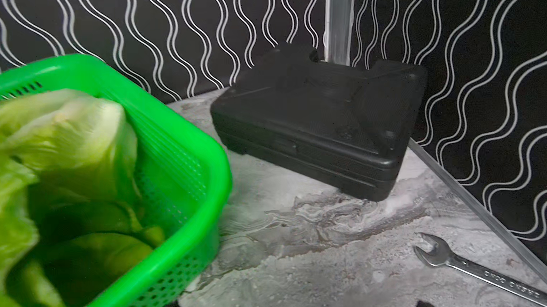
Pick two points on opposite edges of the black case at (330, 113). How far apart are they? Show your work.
Real size ≈ 23.0 cm
Opposite edges: (235, 83), (409, 138)
Size in pixels = √((409 − 235)² + (138 − 83)²) = 182 px
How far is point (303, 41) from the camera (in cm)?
48.0
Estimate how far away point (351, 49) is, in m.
0.485
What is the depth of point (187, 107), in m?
0.414
